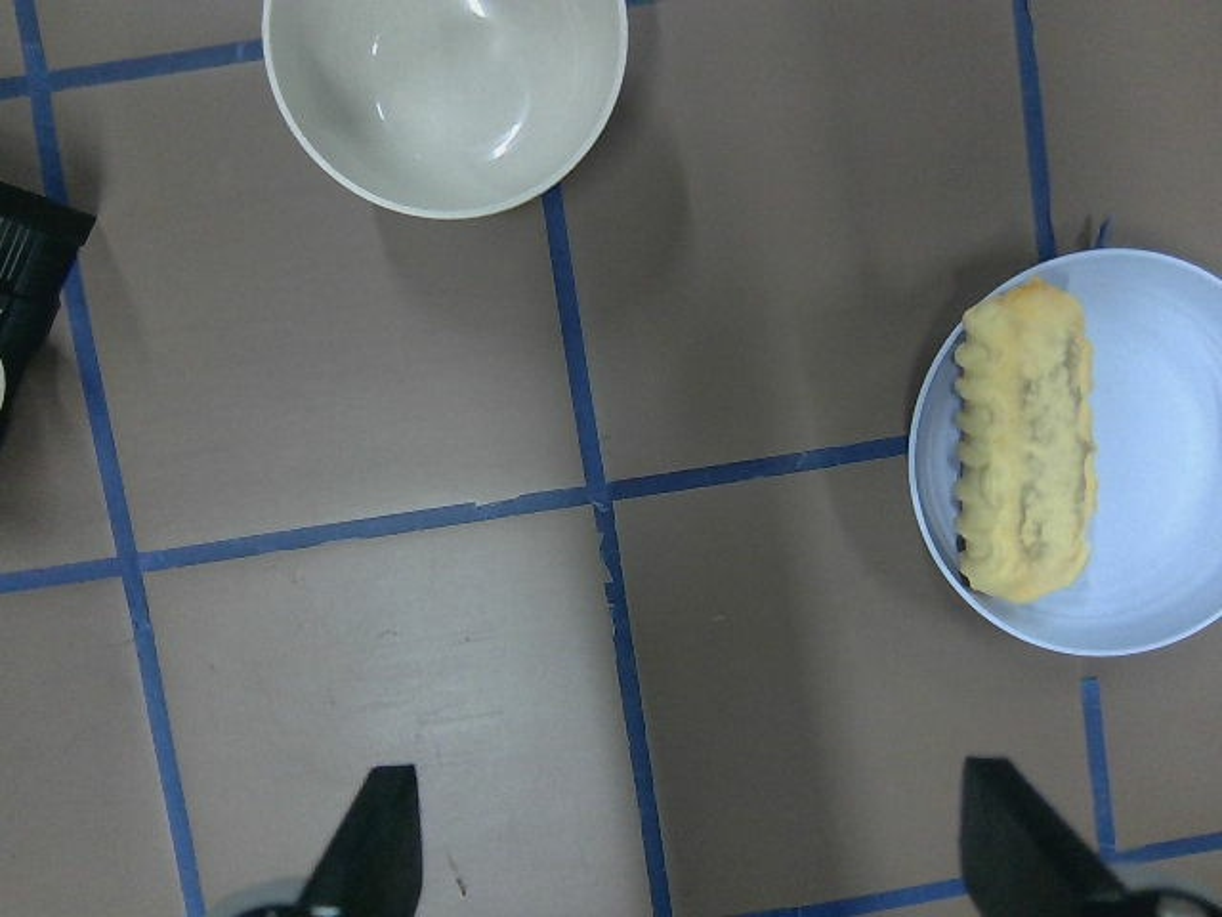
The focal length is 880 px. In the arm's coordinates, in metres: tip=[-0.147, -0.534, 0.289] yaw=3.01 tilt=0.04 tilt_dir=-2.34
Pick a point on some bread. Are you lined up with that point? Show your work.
Bread: pixel (1028, 488)
Where the gripper would land: (626, 533)
Error right in the image ≈ 0.182 m
Error up in the image ≈ 0.026 m
Image right, in the arm's axes = (cos(yaw), sin(yaw)) = (cos(3.01), sin(3.01)) = (-0.991, 0.131)
Image up, in the arm's axes = (-sin(yaw), cos(yaw)) = (-0.131, -0.991)
Move = error right · image right + error up · image up = 0.182 · (-0.991, 0.131) + 0.026 · (-0.131, -0.991) = (-0.184, -0.002) m
New position = tip + move = (-0.147, -0.534) + (-0.184, -0.002) = (-0.331, -0.536) m
Distance to move = √((-0.184)² + (-0.002)²) = 0.184 m
Lined up (within 0.02 m)? 0.184 ≥ 0.02, so no
